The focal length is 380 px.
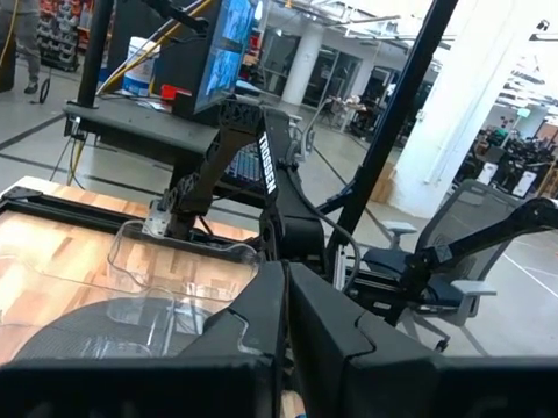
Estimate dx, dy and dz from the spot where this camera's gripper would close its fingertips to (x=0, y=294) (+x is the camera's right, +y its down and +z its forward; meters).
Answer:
(-0.456, 0.119, 0.465)

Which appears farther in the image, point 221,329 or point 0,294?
point 0,294

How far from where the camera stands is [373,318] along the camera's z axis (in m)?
0.072

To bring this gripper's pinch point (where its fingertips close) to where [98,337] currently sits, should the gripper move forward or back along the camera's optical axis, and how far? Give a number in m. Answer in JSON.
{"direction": "forward", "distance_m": 0.408}

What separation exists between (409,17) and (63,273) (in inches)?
198.78

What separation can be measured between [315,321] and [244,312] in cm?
1.4

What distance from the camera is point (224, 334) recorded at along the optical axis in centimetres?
6.4

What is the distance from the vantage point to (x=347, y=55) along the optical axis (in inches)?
191.72

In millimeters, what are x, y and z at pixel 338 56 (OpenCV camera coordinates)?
(756, -1955, 4892)

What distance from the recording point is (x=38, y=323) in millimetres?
550

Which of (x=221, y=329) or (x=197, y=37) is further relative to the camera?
(x=197, y=37)

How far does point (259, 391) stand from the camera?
36 mm

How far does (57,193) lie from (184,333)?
0.601 m

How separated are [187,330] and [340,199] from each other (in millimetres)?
434

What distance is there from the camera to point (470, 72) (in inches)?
148.09

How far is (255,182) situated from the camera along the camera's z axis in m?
1.280

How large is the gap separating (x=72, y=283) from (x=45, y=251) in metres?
0.115

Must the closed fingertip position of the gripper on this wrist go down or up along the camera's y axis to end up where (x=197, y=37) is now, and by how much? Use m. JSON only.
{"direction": "up", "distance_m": 0.680}

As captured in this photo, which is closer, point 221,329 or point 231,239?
point 221,329

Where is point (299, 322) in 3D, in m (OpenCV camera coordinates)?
(0.005, 0.026, 0.087)

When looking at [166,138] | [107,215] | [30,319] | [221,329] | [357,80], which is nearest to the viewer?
[221,329]

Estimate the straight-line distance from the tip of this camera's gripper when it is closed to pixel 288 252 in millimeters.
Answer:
313

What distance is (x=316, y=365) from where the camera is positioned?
75 mm

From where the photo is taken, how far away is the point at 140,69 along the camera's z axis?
1.528m

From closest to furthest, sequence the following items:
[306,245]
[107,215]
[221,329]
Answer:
1. [221,329]
2. [306,245]
3. [107,215]

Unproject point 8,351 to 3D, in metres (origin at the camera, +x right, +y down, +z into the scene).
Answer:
(-0.374, 0.197, 0.487)

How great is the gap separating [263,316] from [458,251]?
93.2cm
